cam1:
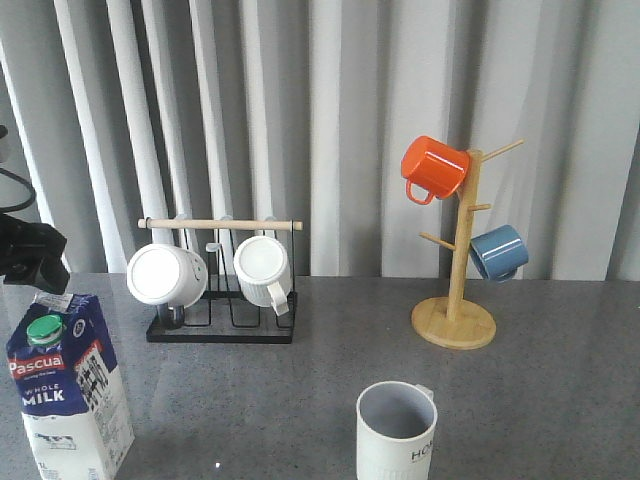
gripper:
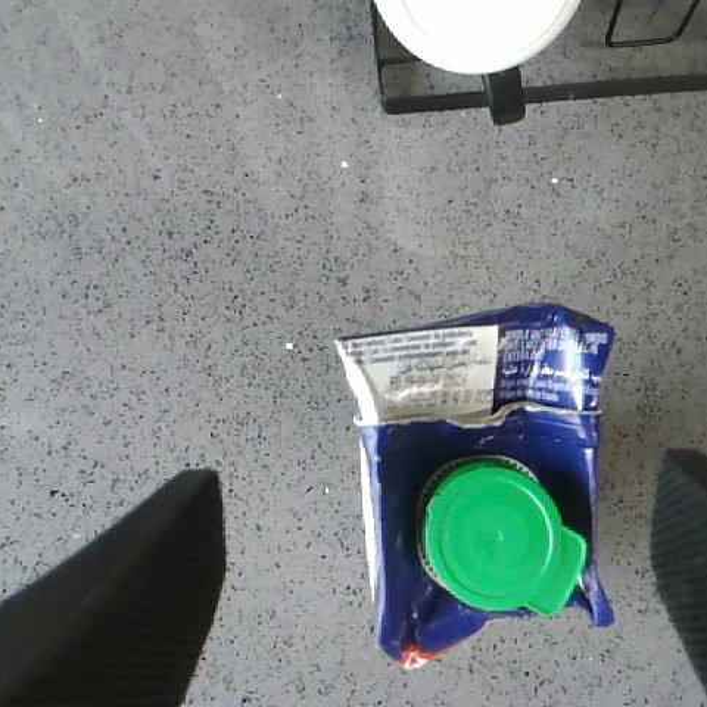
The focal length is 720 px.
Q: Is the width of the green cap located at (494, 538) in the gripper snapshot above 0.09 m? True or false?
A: False
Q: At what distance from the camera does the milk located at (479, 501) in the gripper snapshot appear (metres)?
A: Somewhere near 0.171 m.
